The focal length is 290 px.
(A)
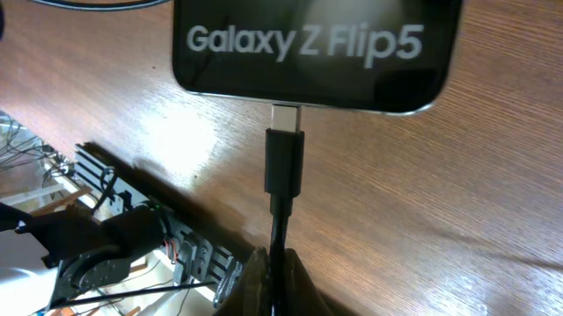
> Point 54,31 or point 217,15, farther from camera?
point 54,31
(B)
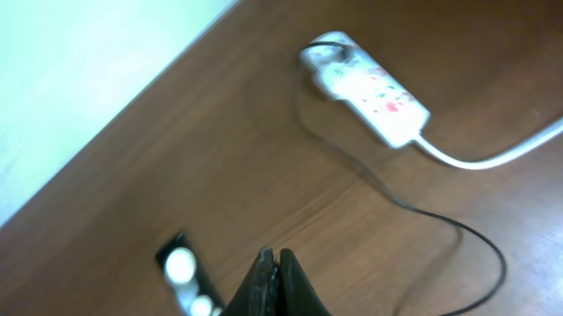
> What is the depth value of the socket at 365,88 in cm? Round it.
approximately 41 cm
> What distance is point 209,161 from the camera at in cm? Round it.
approximately 50 cm
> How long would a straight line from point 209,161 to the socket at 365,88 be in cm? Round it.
approximately 28 cm
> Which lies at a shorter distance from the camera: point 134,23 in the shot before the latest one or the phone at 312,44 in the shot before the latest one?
the phone at 312,44 in the shot before the latest one
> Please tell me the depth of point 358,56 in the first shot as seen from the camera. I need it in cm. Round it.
approximately 6 cm
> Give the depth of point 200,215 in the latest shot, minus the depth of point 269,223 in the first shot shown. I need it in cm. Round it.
15 cm
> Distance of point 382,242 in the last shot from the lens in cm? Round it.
approximately 39 cm
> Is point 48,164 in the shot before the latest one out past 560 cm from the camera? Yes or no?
no
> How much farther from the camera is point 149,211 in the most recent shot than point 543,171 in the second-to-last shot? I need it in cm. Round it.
31 cm
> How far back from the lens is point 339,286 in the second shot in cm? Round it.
approximately 39 cm
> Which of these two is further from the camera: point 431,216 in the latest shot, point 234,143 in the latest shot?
point 234,143 in the latest shot
